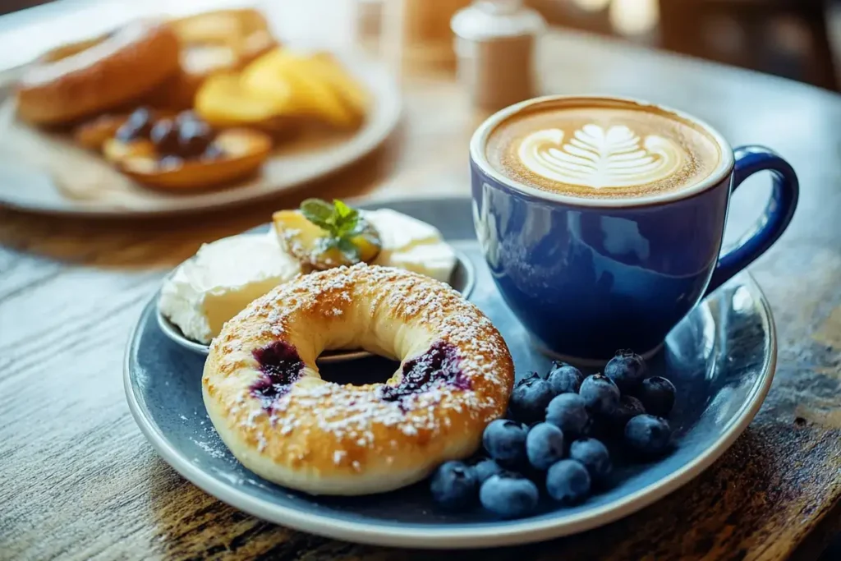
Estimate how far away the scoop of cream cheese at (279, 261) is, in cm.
58.6
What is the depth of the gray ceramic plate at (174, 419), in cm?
50.1
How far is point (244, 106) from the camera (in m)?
0.798
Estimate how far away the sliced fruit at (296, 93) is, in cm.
81.9
